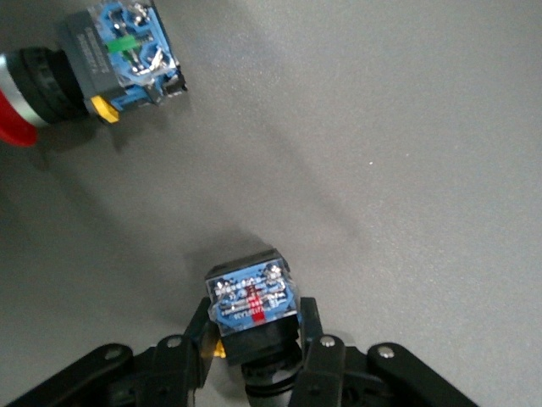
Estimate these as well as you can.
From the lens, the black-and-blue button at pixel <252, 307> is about 5.2 inches away.
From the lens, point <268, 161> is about 6.4 inches away.
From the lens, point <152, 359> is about 4.5 inches away.
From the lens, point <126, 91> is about 5.2 inches away.
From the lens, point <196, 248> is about 6.3 inches away.
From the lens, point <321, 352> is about 4.4 inches away.
